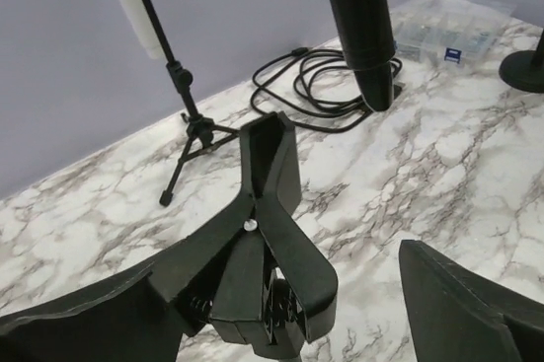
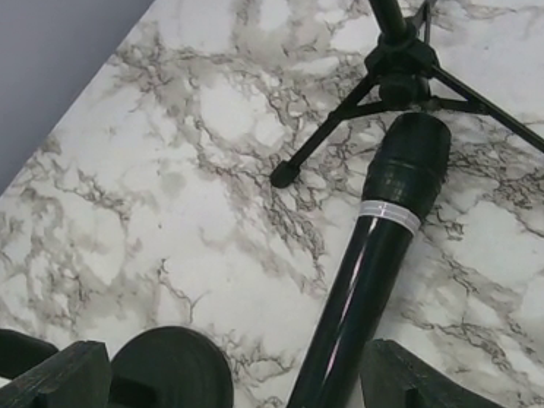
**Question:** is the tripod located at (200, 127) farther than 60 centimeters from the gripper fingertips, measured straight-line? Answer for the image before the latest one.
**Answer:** no

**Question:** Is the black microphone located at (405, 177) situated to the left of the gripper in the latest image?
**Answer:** no

